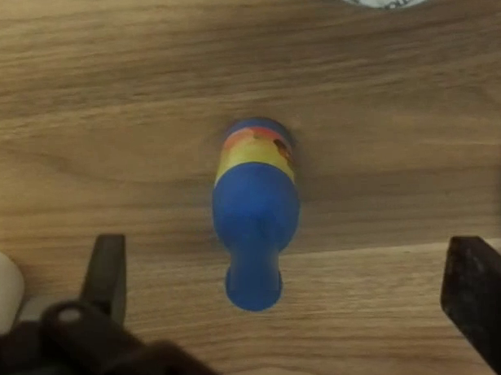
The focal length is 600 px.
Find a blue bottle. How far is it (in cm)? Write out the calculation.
Location: (256, 203)
Opposite edges: (212, 218), (298, 211)
Apparent size = sqrt((298 - 212)**2 + (218 - 211)**2) = 86 px
Real size ~ 3.1 cm
Distance from the camera = focal length * real size / apparent size = 600 * 3.1 / 86 = 21.6 cm
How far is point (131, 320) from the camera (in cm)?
33.1
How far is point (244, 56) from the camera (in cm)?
25.9
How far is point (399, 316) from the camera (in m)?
0.31
